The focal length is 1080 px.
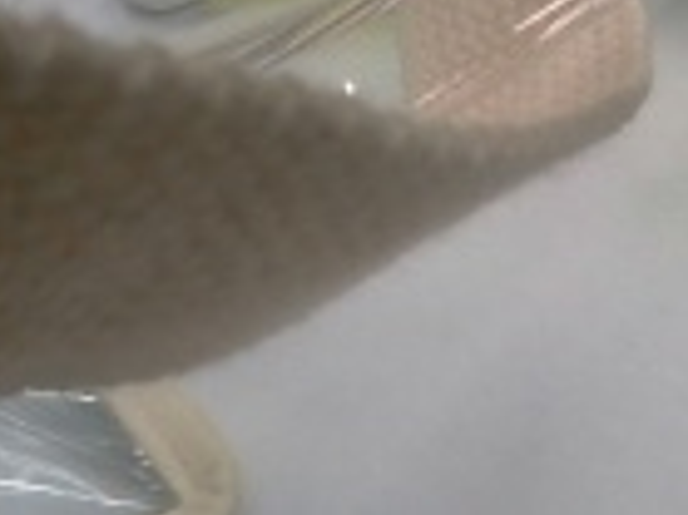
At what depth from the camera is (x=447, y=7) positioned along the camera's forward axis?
12.0 cm

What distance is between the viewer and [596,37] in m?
0.107

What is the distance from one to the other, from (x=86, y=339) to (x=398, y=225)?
0.059ft

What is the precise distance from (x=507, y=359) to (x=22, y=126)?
0.185 metres

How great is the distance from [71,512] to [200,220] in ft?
0.400

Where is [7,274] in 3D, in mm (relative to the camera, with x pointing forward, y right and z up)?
(43, -14, -1)

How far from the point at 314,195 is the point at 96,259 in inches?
0.42

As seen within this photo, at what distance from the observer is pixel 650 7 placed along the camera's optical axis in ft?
1.124

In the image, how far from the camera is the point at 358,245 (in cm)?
5.9

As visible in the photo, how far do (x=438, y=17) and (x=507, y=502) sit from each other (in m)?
0.099

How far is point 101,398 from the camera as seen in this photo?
6.79 inches

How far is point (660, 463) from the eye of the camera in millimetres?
207

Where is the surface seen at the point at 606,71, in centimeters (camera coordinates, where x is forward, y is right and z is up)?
(10.2, 2.3, 1.7)

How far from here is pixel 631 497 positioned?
0.198 meters

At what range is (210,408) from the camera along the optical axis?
185 millimetres

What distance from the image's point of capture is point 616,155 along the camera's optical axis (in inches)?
10.92

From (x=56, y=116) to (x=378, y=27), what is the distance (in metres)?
0.096

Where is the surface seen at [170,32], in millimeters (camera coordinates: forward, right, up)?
(264, -43, 55)
